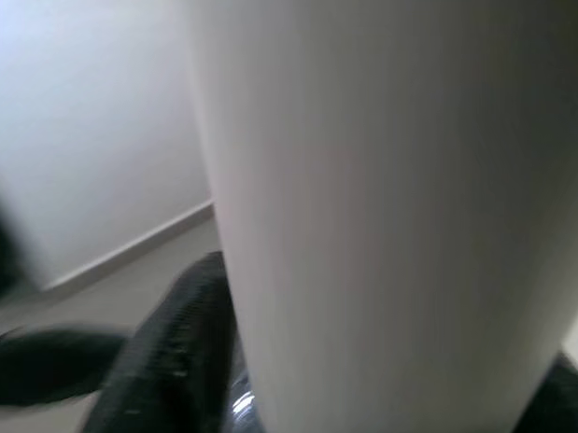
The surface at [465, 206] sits 4.9 cm from the camera.
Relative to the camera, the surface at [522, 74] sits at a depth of 4.4 cm.
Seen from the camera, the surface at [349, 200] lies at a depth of 5.2 cm.
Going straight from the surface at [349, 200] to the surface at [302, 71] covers 1.8 cm.
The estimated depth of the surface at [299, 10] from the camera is 4.3 cm.
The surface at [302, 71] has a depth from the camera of 4.7 cm.
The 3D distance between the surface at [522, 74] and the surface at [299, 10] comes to 2.7 cm.
